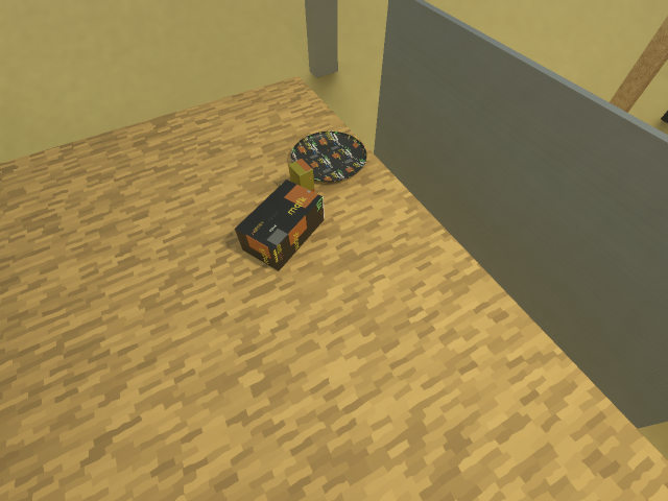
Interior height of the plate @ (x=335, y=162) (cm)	1.6
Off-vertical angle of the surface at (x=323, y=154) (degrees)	90
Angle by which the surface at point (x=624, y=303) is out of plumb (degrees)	0
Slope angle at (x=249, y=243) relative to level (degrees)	89
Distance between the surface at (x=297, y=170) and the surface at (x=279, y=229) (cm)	14.6
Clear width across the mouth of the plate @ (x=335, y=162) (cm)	17.1
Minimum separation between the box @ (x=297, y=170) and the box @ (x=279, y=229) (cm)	1.7
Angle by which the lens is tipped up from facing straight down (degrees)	36
